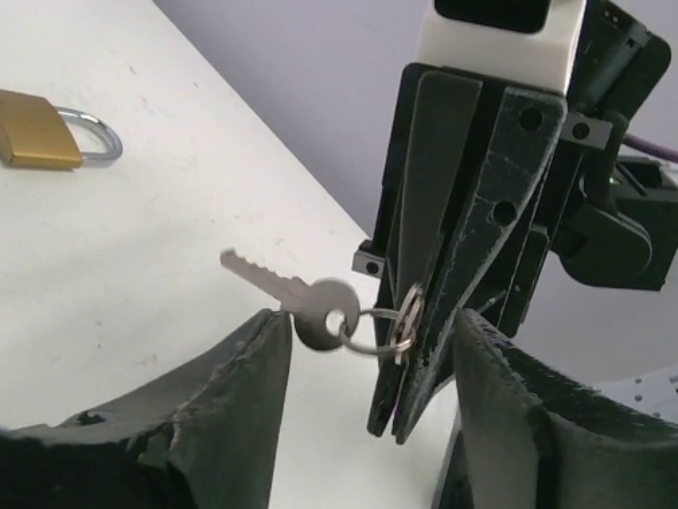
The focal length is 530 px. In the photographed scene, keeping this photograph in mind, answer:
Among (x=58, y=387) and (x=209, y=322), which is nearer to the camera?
(x=58, y=387)

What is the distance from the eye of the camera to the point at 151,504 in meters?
0.062

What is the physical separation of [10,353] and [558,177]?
28.5cm

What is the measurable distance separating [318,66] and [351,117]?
0.263 feet

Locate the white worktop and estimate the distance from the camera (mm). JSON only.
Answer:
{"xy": [143, 279], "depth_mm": 383}

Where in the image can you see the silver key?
(277,284)

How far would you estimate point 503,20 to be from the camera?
18.0 cm

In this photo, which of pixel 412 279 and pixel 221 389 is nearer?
pixel 221 389

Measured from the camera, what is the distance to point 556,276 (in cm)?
68.4

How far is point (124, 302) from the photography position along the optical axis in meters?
0.358

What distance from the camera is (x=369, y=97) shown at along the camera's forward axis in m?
0.692

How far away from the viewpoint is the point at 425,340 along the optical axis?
0.163 metres

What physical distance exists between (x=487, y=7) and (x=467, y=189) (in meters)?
0.063

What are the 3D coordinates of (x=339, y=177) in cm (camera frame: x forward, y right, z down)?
(73.5, 0.2, -10.7)

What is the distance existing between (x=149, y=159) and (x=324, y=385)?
0.830ft

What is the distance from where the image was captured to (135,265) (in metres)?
0.386

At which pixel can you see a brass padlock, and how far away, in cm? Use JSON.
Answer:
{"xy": [41, 131], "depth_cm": 38.4}

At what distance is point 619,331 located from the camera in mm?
675

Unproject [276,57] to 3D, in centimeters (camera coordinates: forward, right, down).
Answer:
(71.9, -8.4, -26.6)

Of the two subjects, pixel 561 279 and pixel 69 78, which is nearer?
pixel 69 78
